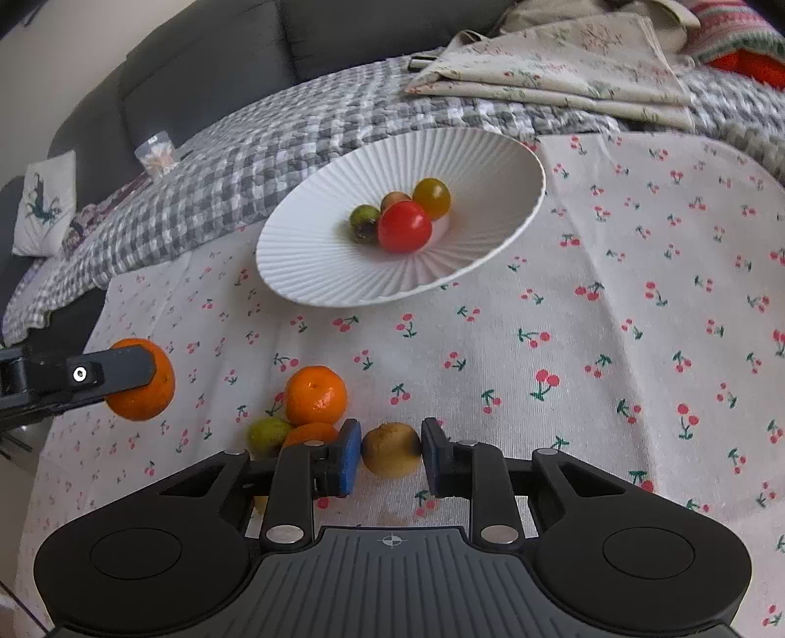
the depth at the white ribbed ceramic bowl?
A: 257 mm
B: 164 mm
A

Determine the physical width of the glossy red tomato near (405, 226).
A: 16 mm
B: 24 mm
C: 37 mm
D: 57 mm
C

Work out which of the yellow-green round fruit near (391, 448) and the cherry-print cloth is closer to the camera.
A: the yellow-green round fruit
B: the cherry-print cloth
A

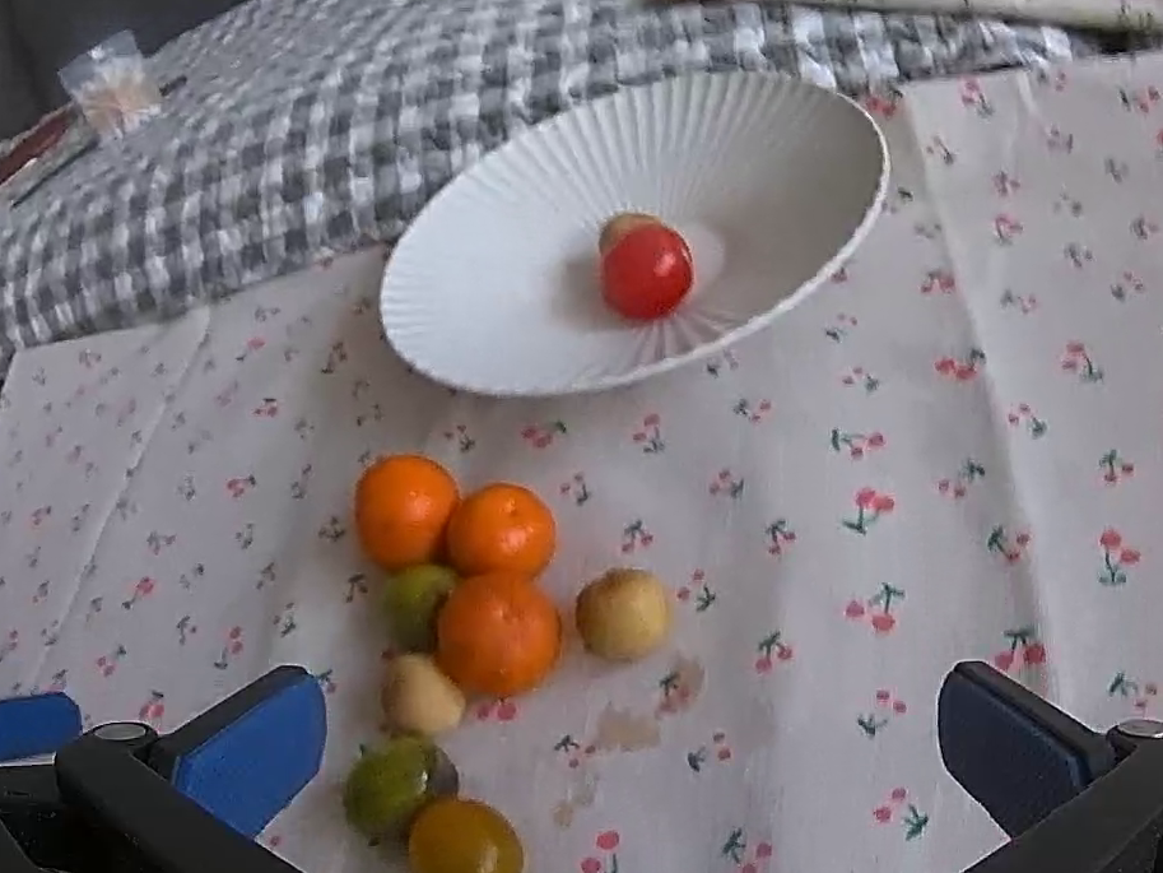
the depth at the green fruit near (410, 595)?
A: 145 mm
B: 295 mm
C: 35 mm
D: 71 mm
B

Determine the physical width of the red tomato.
A: 39 mm
B: 90 mm
C: 59 mm
D: 26 mm
A

Work out which of the small tan fruit near (622, 612) and the red tomato is closer to the camera.
A: the red tomato
B: the small tan fruit
B

